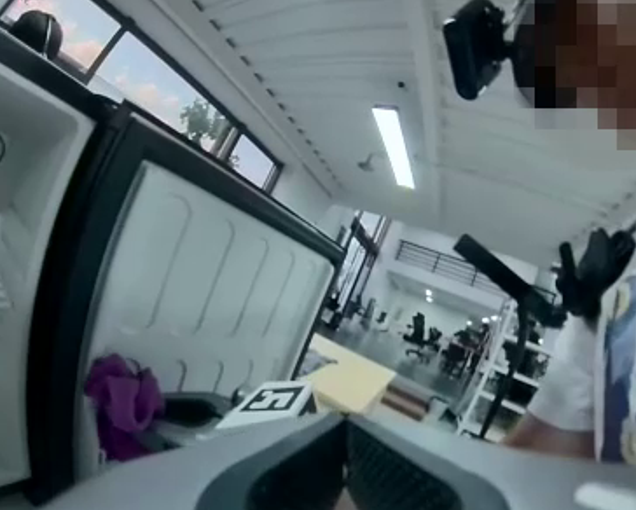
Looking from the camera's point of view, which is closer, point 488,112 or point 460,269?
point 488,112

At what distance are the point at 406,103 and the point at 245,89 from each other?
62.73 inches

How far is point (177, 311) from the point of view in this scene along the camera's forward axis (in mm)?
246

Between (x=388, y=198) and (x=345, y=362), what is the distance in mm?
2975

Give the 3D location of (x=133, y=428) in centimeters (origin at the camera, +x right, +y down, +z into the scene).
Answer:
(-16.7, 14.8, 17.9)

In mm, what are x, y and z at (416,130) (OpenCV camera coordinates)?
(907, -1197, 2293)

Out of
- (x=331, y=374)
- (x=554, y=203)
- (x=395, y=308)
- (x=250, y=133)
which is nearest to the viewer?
(x=331, y=374)

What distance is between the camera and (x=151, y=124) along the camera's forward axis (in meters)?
0.187

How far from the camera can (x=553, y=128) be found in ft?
4.628

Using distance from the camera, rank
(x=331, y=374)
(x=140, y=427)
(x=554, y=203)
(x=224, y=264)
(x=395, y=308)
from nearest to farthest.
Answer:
(x=140, y=427)
(x=224, y=264)
(x=331, y=374)
(x=554, y=203)
(x=395, y=308)

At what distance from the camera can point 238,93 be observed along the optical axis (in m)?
2.545

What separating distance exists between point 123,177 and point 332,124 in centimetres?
303.8

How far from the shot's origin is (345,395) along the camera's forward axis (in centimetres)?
100.6

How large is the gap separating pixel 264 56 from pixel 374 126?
1248 mm

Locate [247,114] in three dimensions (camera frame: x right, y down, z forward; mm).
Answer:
(-826, -1635, 2883)

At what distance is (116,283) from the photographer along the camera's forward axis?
0.616 feet

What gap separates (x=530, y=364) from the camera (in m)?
2.481

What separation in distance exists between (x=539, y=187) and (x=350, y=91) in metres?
1.996

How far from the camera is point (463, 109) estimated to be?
5.779 feet

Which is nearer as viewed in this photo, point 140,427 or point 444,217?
point 140,427

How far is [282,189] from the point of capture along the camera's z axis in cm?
364.7

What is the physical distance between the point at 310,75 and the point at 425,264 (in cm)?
303.3

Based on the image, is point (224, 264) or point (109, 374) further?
point (224, 264)
